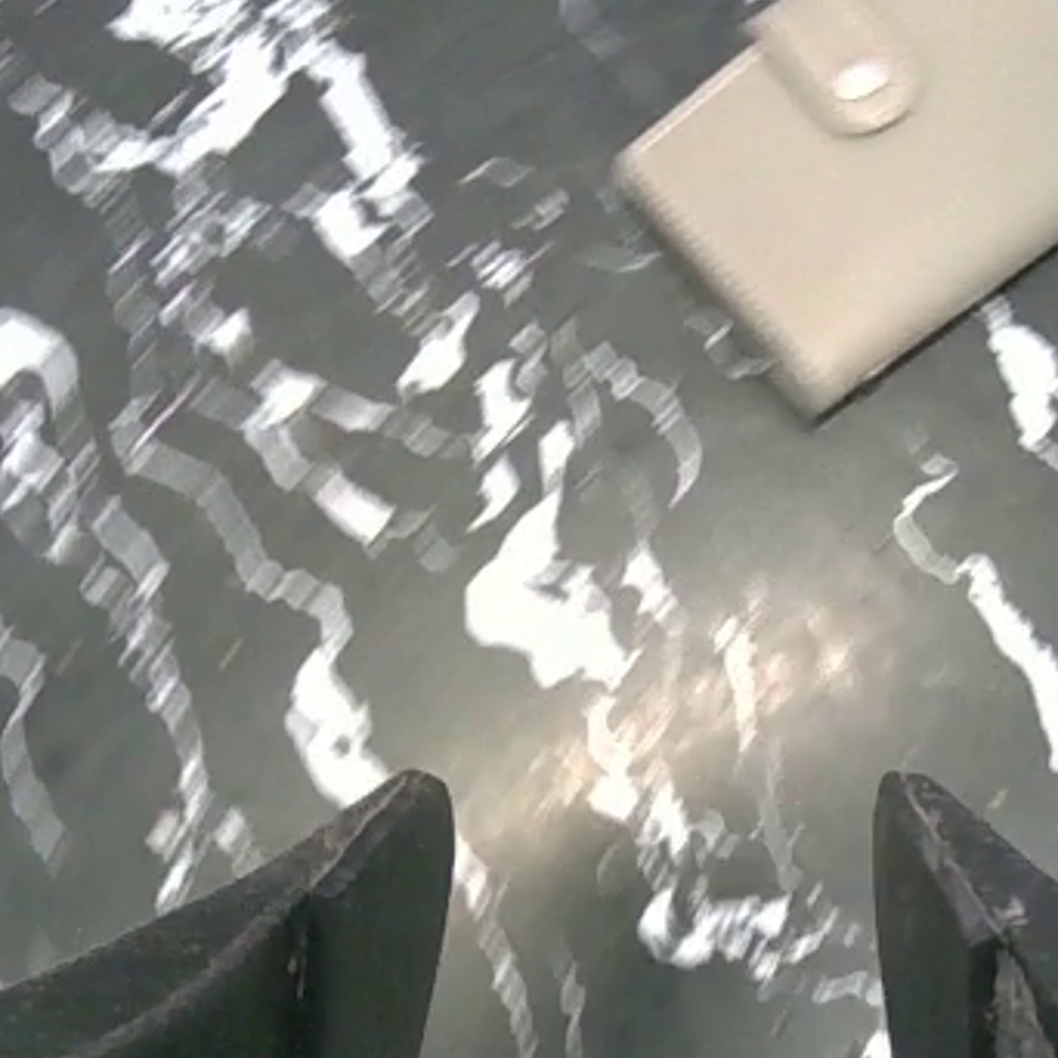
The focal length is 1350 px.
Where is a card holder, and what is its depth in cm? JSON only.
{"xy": [926, 122], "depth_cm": 29.9}
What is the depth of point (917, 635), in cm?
30.4
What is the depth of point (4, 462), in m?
0.299
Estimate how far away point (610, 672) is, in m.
0.300
